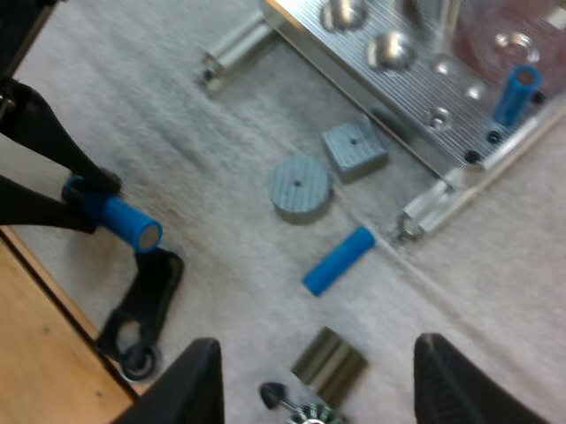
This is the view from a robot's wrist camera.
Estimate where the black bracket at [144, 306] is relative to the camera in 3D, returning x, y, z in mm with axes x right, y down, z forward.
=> [-112, 66, 415]
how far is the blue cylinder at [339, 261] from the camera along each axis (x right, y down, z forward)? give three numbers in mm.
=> [37, 31, 408]
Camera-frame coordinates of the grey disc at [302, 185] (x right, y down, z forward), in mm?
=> [9, -28, 419]
